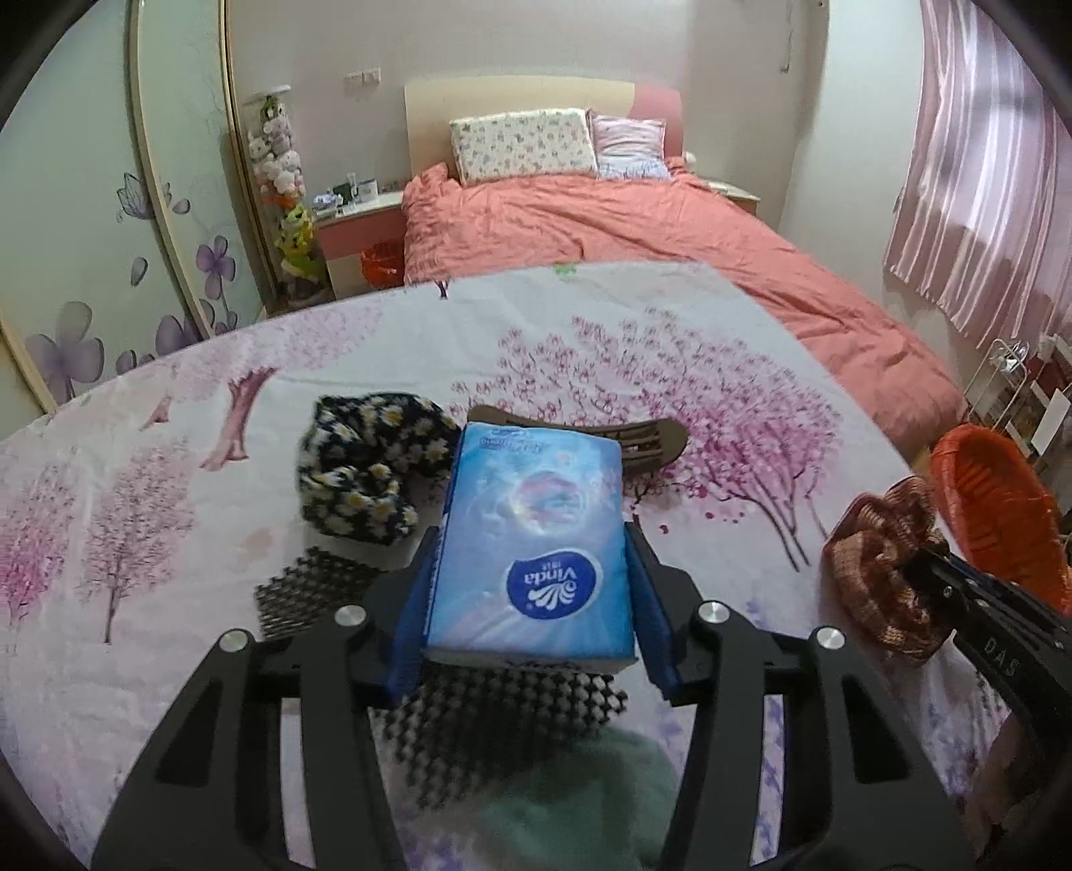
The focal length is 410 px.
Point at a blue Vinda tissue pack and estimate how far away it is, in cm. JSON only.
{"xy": [530, 585], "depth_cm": 9.9}
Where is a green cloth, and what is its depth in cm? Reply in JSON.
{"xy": [612, 772], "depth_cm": 9.5}
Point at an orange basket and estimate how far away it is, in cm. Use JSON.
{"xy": [381, 261], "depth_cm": 152.4}
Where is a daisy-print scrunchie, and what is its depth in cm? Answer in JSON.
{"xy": [359, 451], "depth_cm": 14.7}
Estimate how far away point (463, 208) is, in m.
1.267
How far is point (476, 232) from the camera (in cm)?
110.5
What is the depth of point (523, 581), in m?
0.099
